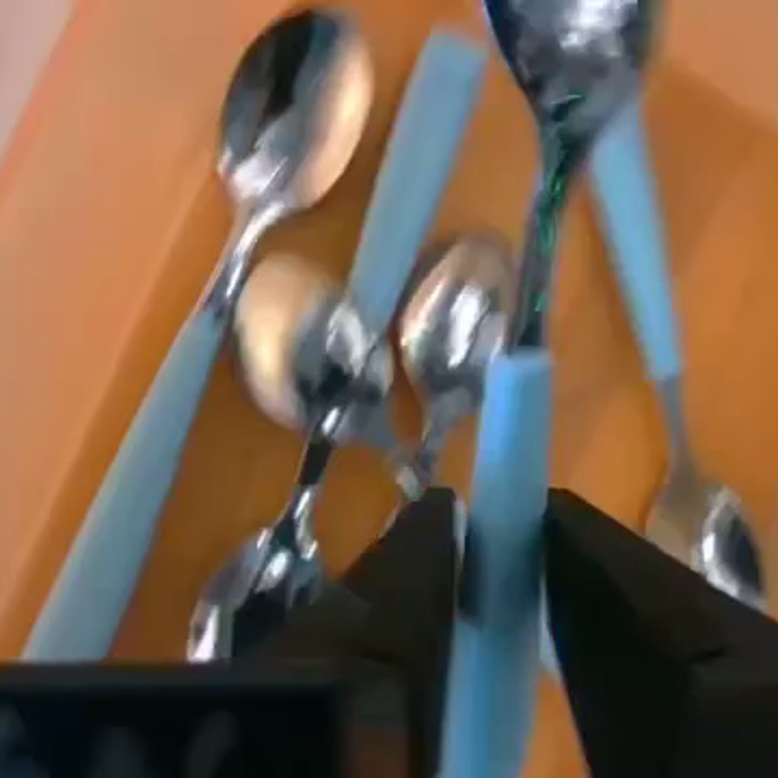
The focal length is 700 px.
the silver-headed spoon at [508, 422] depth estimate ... 98 millimetres.
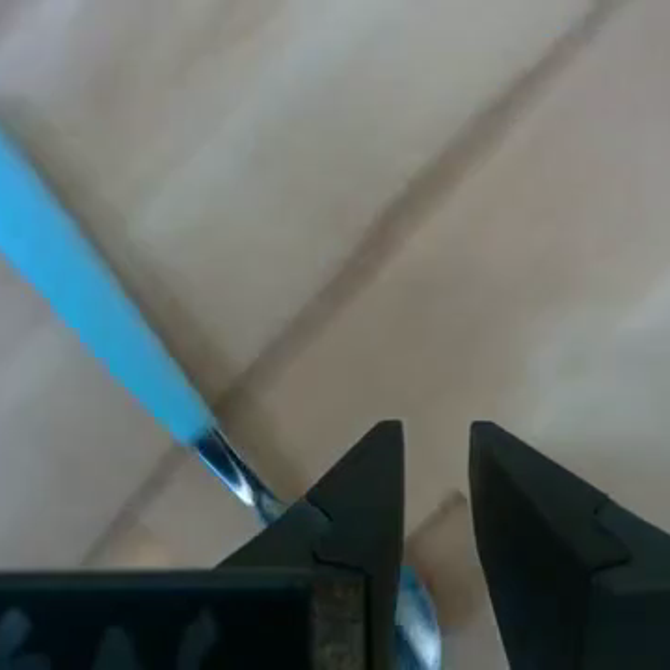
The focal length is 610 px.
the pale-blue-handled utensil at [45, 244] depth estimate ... 120 millimetres.
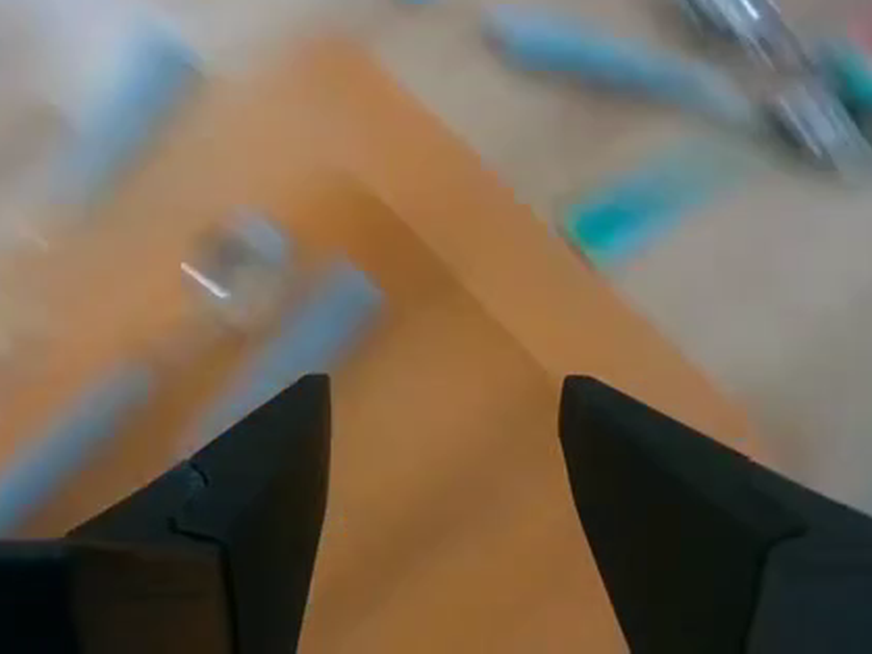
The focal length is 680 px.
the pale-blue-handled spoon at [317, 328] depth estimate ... 243 millimetres.
